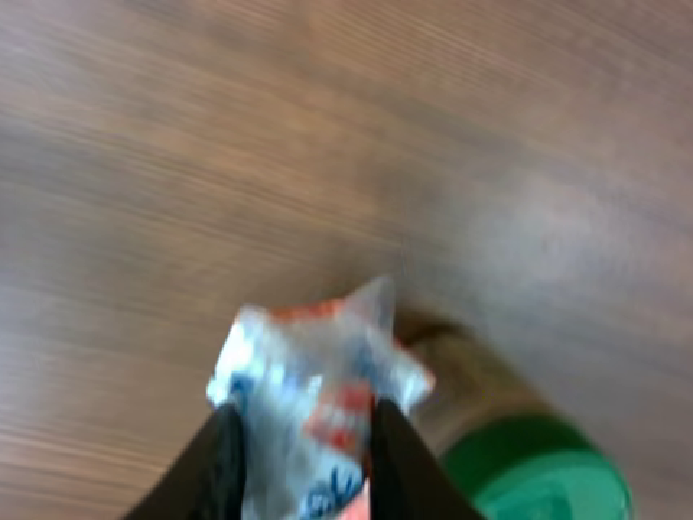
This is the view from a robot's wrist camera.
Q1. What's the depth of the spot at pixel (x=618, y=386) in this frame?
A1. ~27.5 cm

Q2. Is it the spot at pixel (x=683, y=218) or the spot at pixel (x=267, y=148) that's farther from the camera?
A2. the spot at pixel (x=683, y=218)

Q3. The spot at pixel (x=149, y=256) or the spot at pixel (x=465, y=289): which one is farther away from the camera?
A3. the spot at pixel (x=465, y=289)

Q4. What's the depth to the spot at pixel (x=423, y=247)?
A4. ~21.6 cm

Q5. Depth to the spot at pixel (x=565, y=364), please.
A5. ~26.0 cm

